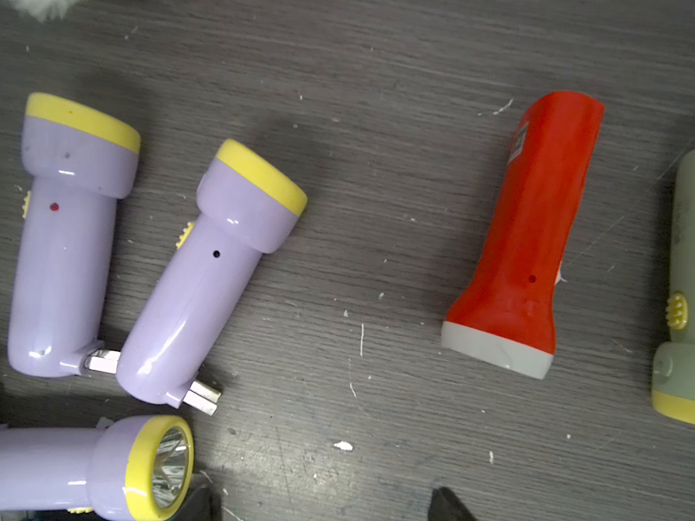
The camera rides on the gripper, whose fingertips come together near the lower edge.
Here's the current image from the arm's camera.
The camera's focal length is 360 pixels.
the red flashlight located at (497, 326) vert. offset from the gripper's centerline, wrist cam	up: 0.4 in
sideways alignment to the red flashlight located at (497, 326)	right: 2.8 in
fingertips to the red flashlight located at (497, 326) along approach axis	2.8 in
